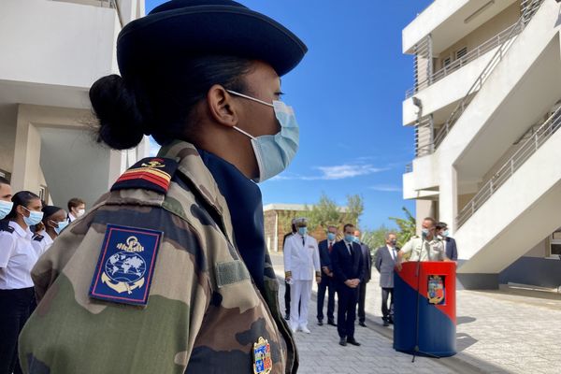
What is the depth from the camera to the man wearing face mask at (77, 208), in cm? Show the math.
Opposite edges: (73, 197), (73, 221)
Real size across the view ≈ 34.3 cm
Size in pixels = 221 − 197 = 24 px
Focal length ≈ 450 px
Distance = focal length × real size / size in pixels = 450 × 34.3 / 24 = 643.1 cm
